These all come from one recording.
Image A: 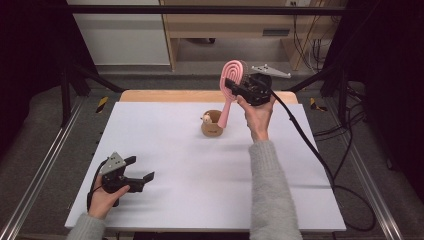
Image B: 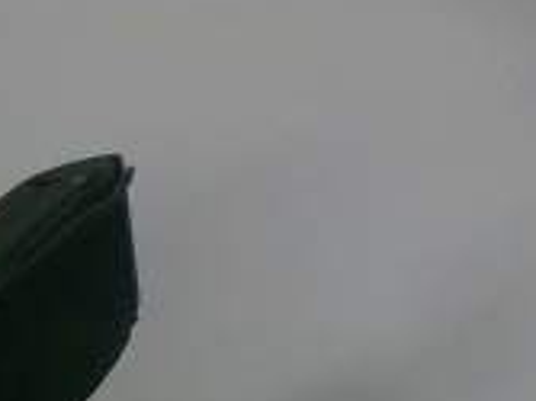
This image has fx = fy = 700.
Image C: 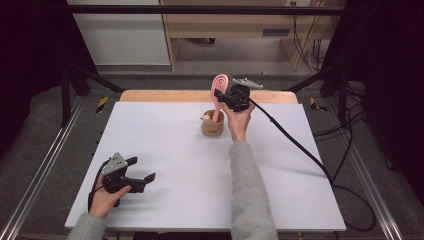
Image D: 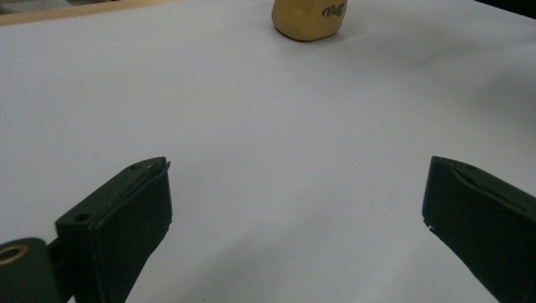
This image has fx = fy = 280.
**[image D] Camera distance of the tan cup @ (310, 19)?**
28.7cm.

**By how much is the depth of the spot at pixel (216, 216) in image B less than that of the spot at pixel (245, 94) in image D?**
5.0cm.

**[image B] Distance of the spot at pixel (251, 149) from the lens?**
19.3cm.

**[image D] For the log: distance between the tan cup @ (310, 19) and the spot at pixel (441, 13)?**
27.5cm.

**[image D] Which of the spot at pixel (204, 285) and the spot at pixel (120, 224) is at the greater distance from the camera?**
The spot at pixel (204, 285).

